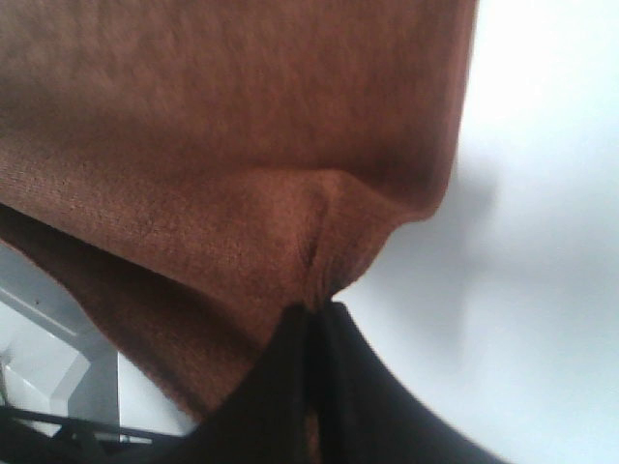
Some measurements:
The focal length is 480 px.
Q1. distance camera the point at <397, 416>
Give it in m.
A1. 0.072 metres.

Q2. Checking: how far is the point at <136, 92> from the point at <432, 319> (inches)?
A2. roughly 6.3 inches

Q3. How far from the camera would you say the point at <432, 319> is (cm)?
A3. Somewhere near 16.9 centimetres.

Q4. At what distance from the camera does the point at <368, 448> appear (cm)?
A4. Looks like 6.3 centimetres.

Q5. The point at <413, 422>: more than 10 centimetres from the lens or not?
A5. No.

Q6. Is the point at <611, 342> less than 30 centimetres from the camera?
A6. Yes.

